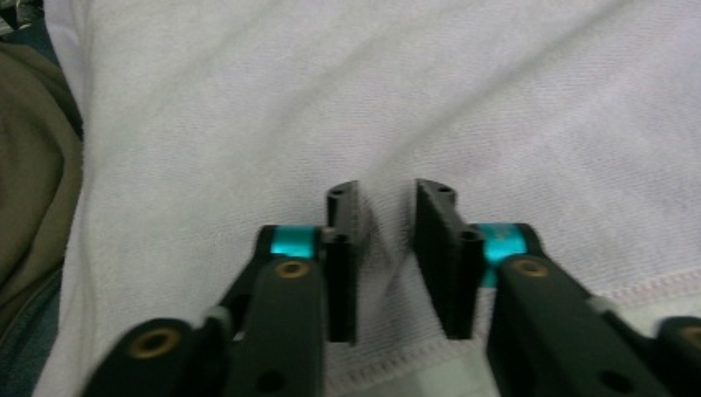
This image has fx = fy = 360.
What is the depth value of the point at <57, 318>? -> roughly 0.197 meters
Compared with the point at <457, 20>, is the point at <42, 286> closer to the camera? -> nope
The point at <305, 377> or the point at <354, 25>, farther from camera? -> the point at <354, 25>
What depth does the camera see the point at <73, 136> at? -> roughly 0.227 meters
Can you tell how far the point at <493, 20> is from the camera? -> roughly 0.167 meters
